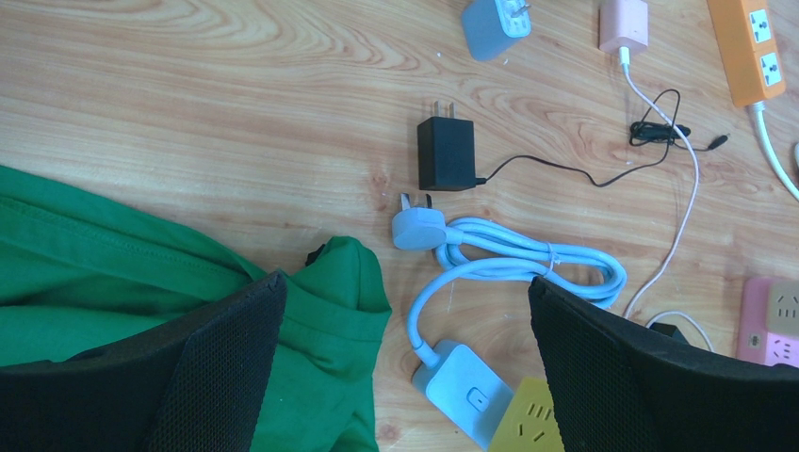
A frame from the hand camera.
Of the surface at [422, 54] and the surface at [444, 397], the surface at [444, 397] is higher.
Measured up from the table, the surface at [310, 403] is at 4.2 centimeters.
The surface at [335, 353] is 3.9 centimeters above the table.
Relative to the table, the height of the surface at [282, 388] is 4.1 centimeters.
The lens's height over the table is 26.6 centimeters.
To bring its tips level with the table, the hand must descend 12.9 centimeters.
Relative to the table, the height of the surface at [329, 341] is 3.9 centimeters.
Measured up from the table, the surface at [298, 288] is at 3.4 centimeters.
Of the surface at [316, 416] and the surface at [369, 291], the surface at [316, 416] is higher.
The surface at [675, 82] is 0.0 centimeters above the table.
